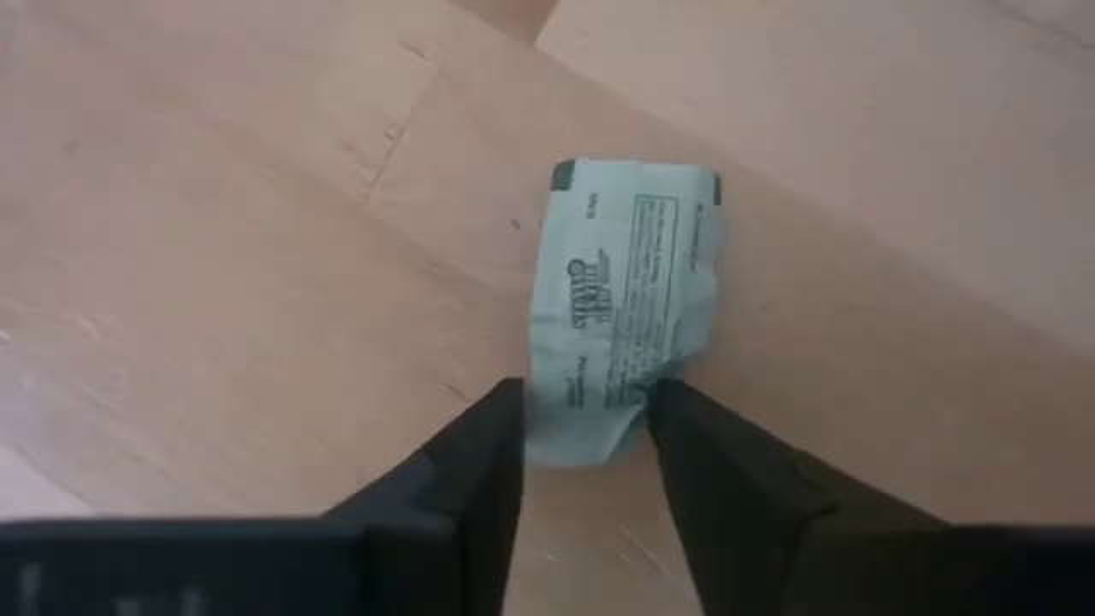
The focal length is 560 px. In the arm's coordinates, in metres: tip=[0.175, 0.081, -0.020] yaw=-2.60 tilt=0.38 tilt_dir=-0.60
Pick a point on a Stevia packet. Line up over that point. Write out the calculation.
Stevia packet: at (625, 291)
Spot straight below the gripper: (600, 402)
Error right in the image ≈ 0.005 m
Error up in the image ≈ 0.022 m
Image right, in the arm's axes = (cos(yaw), sin(yaw)) = (cos(-2.60), sin(-2.60)) = (-0.857, -0.516)
Image up, in the arm's axes = (-sin(yaw), cos(yaw)) = (0.516, -0.857)
Move = error right × image right + error up × image up = 0.005 × (-0.857, -0.516) + 0.022 × (0.516, -0.857) = (0.007, -0.021) m
Goal = tip + move = (0.175, 0.081) + (0.007, -0.021) = (0.182, 0.060) m
Distance to move = √(0.007² + (-0.021)²) = 0.022 m
Lined up already (within 0.02 m)? 0.022 ≥ 0.02, so no
